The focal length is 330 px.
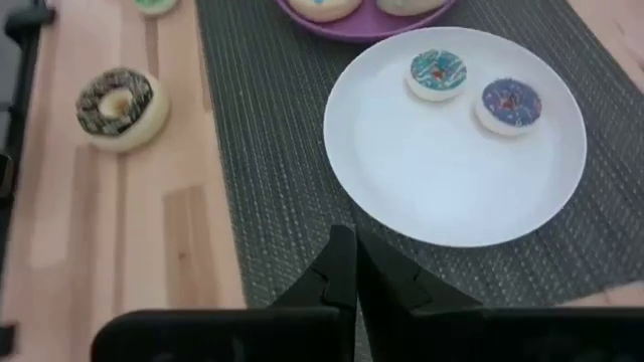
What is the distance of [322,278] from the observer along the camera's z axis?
0.229 ft

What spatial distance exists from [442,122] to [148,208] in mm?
263

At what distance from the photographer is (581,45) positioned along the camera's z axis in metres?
0.295

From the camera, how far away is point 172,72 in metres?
0.340

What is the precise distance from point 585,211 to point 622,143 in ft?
0.227

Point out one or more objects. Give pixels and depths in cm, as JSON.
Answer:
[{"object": "small purple-blue-iced donut", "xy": [510, 105], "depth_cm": 25.8}, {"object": "dark grey ribbed woven mat", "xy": [262, 171], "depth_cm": 28.5}]

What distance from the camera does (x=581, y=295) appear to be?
22.3cm

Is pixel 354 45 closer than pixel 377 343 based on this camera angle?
No

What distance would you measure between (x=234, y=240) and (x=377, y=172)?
0.421 feet

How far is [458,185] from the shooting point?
257 mm

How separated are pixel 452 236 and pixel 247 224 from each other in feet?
0.519

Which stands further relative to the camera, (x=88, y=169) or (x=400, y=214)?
(x=88, y=169)

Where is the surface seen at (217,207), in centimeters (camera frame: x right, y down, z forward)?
(-8.9, 1.8, 27.8)

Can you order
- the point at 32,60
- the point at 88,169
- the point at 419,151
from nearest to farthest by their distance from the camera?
the point at 419,151 → the point at 88,169 → the point at 32,60

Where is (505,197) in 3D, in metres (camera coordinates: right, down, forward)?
(0.138, 0.009, 0.248)

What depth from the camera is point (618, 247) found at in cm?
23.0

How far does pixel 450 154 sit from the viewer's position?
267 millimetres

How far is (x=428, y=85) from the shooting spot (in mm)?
274
